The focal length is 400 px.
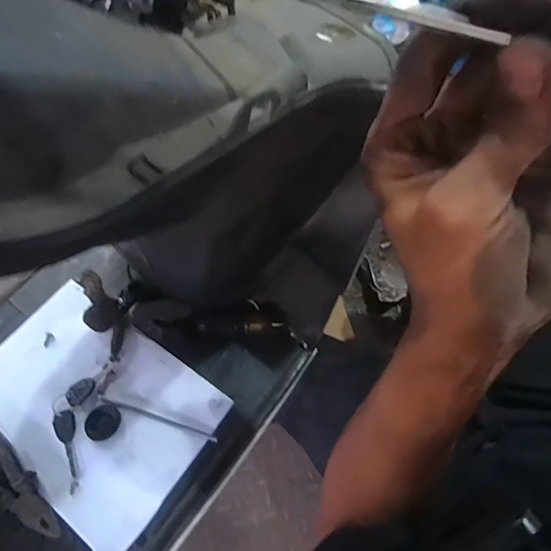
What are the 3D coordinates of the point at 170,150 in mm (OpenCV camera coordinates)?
(-43, -51, 165)

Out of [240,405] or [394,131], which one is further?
[240,405]

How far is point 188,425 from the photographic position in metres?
0.482

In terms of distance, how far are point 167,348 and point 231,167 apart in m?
0.319

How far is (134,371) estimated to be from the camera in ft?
1.667

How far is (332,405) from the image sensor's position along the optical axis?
649mm

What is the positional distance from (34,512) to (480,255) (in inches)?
20.36

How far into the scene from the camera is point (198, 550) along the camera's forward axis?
2.644 feet

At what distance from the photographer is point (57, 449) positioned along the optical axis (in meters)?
0.474

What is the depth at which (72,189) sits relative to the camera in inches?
5.75

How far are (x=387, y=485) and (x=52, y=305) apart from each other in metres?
0.499

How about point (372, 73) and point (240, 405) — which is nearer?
point (372, 73)

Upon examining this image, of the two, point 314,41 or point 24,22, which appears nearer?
point 24,22

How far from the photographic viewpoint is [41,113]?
0.436 feet

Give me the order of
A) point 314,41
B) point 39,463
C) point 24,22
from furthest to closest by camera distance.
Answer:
point 39,463 > point 314,41 > point 24,22

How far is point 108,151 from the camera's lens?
0.499 ft

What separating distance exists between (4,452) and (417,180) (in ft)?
1.770

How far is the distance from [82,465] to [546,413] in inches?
21.96

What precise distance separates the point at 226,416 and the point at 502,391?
0.345 m

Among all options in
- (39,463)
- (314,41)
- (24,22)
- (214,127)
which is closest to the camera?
(24,22)

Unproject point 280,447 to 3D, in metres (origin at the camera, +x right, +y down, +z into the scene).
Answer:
(0.010, 0.359, 0.840)

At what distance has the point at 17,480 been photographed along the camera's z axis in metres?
0.453

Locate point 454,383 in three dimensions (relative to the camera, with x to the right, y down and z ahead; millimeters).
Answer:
(89, 54, 200)
